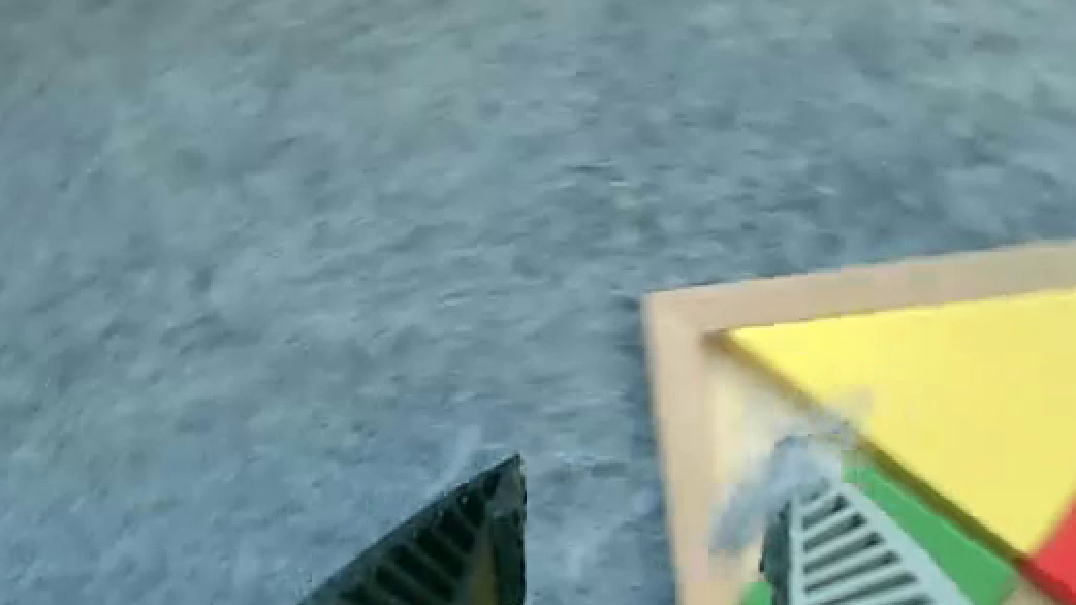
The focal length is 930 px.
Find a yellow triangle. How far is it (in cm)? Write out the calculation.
Location: (1004, 397)
Edges: (979, 299), (1009, 543)
Size in the image = √((1009 - 979)² + (543 - 299)²) = 246 px
Real size ≈ 4.5 cm
Distance = focal length · real size / size in the image = 930 · 4.5 / 246 = 17.0 cm
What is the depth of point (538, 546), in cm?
18.2
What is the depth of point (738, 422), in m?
0.18
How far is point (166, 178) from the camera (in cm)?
20.5
